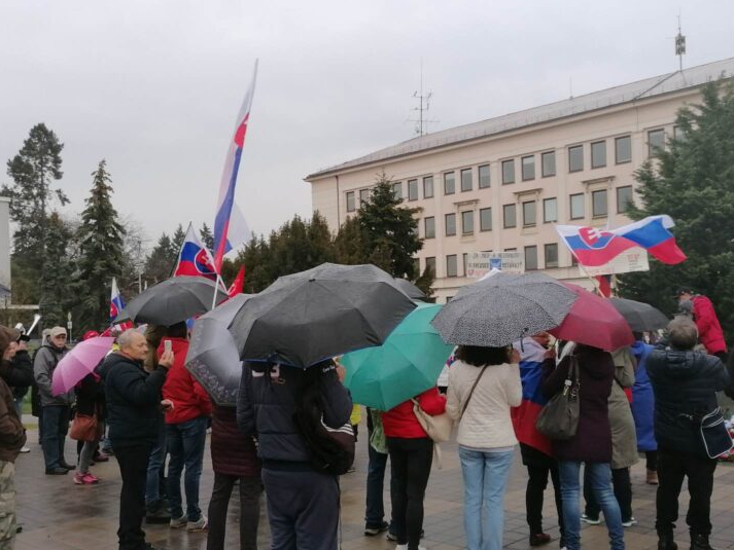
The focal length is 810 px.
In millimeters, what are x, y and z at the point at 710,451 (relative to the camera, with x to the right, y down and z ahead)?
(2691, 1389, 6387)

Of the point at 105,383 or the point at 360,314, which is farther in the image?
the point at 105,383

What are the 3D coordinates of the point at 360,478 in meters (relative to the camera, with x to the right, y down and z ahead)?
(-0.08, 2.67, 10.53)

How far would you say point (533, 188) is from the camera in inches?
2519

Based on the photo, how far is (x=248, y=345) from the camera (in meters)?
4.18

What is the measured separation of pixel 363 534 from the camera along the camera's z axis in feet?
24.9

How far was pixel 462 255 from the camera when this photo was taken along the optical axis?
69833mm

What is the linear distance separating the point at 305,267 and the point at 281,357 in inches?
1335

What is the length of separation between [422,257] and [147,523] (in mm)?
64119

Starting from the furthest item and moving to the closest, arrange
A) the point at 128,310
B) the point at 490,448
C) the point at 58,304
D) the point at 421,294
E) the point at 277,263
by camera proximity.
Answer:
1. the point at 58,304
2. the point at 277,263
3. the point at 421,294
4. the point at 128,310
5. the point at 490,448

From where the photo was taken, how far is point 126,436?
21.4 feet

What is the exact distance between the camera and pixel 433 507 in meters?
8.69

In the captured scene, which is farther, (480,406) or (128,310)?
(128,310)

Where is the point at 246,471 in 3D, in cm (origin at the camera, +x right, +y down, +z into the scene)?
(-95, 156, 636)

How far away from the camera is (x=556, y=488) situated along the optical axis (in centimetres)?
706

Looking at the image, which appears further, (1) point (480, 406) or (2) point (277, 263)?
(2) point (277, 263)

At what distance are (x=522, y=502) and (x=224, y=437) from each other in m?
3.88

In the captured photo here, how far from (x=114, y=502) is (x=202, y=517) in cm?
188

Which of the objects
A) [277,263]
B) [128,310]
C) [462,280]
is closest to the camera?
[128,310]

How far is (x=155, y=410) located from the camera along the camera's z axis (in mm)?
6708

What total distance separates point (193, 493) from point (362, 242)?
110ft

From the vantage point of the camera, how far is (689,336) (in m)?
6.51

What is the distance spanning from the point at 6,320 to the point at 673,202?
31.3 meters
